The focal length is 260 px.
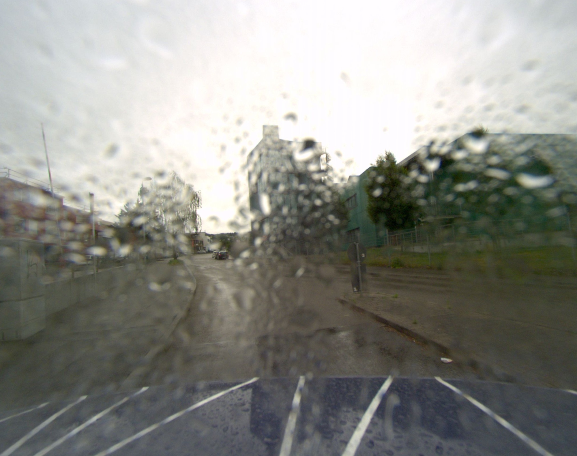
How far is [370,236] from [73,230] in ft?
144

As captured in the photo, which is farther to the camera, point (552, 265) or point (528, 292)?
point (552, 265)

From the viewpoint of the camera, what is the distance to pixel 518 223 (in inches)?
629

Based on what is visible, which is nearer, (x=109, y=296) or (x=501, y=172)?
(x=109, y=296)

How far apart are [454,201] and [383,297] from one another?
18.0 m

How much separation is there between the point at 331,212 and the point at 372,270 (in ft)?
40.8

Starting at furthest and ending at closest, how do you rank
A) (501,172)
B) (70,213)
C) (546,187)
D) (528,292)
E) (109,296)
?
1. (70,213)
2. (546,187)
3. (501,172)
4. (109,296)
5. (528,292)

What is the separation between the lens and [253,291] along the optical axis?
9.86 meters

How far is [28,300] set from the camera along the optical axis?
459 cm

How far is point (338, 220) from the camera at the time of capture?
2675cm

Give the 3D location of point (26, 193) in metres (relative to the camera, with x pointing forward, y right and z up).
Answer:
(31.15, -28.82, 3.69)

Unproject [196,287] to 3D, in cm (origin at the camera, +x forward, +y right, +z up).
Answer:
(1129, -388, -257)

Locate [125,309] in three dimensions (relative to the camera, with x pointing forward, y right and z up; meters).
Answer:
(7.08, -4.28, -2.17)

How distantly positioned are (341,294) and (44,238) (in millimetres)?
38387

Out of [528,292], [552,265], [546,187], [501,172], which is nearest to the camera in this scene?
[528,292]

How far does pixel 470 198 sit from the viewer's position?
12.3 m

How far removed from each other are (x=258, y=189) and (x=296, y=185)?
26.0ft

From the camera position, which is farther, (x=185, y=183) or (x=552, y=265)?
(x=185, y=183)

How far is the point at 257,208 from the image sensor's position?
53.1m

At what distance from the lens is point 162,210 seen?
4380cm

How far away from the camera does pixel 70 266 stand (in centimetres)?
731

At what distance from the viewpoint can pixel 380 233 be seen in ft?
84.4

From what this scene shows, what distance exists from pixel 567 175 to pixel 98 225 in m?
57.6
